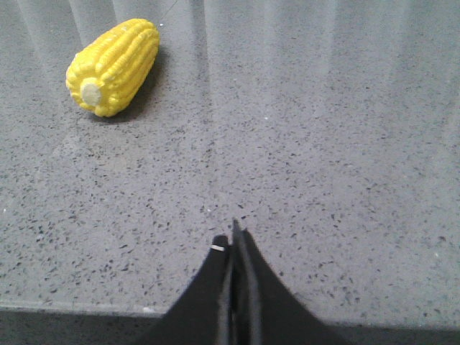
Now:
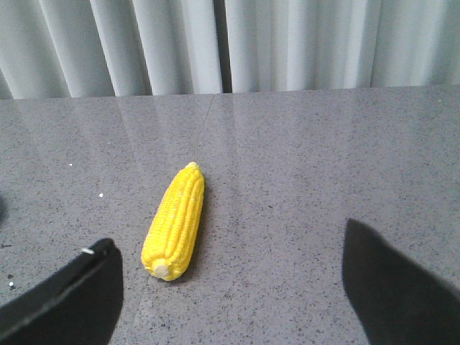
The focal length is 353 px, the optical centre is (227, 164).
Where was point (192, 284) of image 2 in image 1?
[136, 122]
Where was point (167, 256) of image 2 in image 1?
[98, 72]
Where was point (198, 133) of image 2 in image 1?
[160, 18]
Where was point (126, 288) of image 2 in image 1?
[49, 127]
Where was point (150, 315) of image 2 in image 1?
[75, 148]
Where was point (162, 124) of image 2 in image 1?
[117, 13]
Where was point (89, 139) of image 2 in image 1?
[29, 23]
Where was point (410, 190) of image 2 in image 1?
[404, 50]
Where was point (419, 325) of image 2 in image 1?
on the gripper
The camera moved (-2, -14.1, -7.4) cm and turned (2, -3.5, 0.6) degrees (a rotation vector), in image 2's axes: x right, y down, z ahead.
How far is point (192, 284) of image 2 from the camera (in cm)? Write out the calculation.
Same point in image 1: (136, 122)
Lens distortion: small
Corrected for the turn = (136, 122) rotated by (-2, 3.5, -0.6) degrees = (159, 136)
Disparity in y = 136 - 284 = -148 px
Pixels from centre = 136 - 164 = -28 px
Depth = (focal length * move down - pixels from centre * move ahead) / disparity = (353 * (-14.1) - (-28) * (-7.4)) / (-148) = (-4977.3 - 207.2) / (-148) = -5184.5 / (-148) = 35.0 cm
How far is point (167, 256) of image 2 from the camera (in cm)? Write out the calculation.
Same point in image 1: (98, 72)
Lens distortion: small
Corrected for the turn = (98, 72) rotated by (-2, 3.5, -0.6) degrees = (122, 88)
Disparity in y = 88 - 256 = -168 px
Pixels from centre = 88 - 164 = -76 px
Depth = (focal length * move down - pixels from centre * move ahead) / disparity = (353 * (-14.1) - (-76) * (-7.4)) / (-168) = (-4977.3 - 562.4) / (-168) = -5539.7 / (-168) = 33.0 cm
